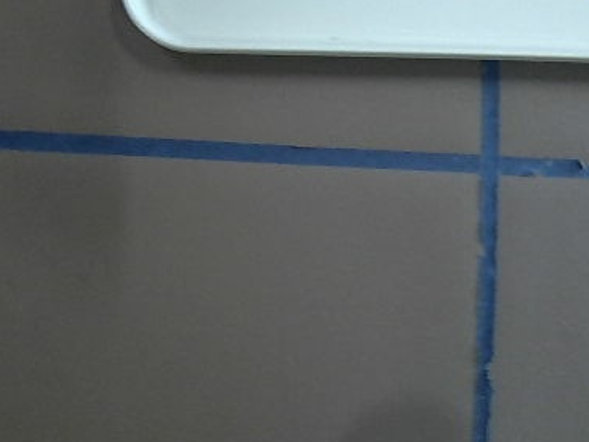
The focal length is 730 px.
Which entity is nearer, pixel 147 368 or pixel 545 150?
pixel 147 368

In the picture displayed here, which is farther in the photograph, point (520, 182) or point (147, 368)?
point (520, 182)

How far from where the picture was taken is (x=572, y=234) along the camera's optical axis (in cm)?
37.6

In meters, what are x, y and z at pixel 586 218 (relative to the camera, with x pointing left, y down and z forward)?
(-0.151, -0.001, 0.378)

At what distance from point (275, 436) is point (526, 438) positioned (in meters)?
0.124

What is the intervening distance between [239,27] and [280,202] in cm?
9.2

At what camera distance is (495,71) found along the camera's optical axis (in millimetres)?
383

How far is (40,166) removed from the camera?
361 millimetres

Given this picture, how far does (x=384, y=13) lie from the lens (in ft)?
1.249

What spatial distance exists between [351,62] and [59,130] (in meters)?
0.151

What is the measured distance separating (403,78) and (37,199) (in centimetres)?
19.3

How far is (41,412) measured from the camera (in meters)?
0.348

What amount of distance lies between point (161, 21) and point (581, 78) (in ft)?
0.723

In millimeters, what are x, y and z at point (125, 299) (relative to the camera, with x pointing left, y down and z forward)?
(82, 38, 357)

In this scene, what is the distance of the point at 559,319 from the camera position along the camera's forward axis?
0.371 metres

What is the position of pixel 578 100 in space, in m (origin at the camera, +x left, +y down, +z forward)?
(-0.149, -0.064, 0.384)

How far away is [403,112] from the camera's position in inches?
14.83

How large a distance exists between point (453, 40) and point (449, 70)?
1.6cm

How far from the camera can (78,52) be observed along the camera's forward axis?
368 millimetres

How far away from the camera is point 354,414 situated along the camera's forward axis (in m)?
0.359

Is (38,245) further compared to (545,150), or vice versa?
(545,150)
